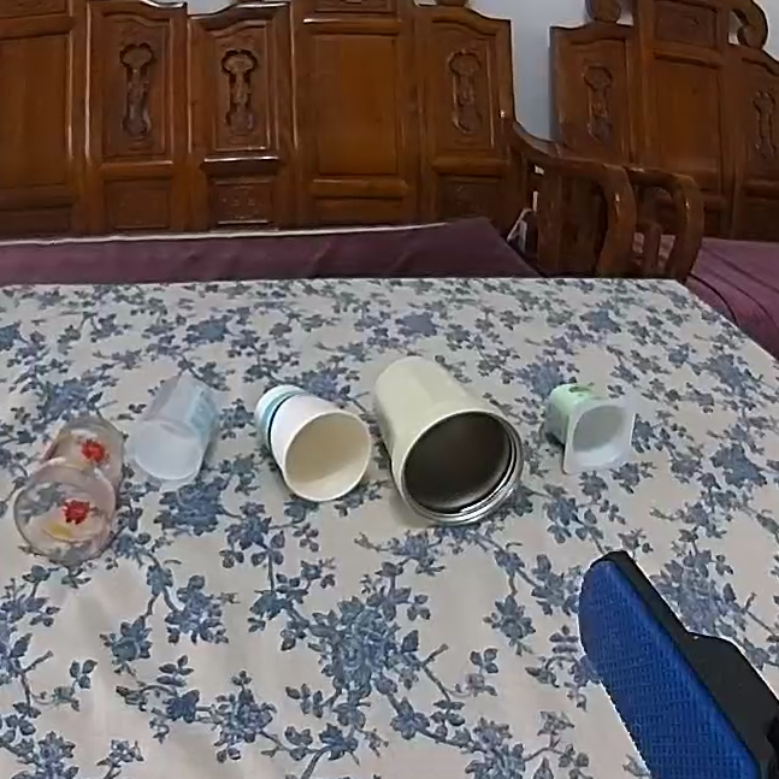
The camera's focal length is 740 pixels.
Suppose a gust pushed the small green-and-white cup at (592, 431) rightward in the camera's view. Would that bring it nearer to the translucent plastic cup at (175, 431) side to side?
no
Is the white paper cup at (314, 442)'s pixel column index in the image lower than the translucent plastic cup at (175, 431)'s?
no
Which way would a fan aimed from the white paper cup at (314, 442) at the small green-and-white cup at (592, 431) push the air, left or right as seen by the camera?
right
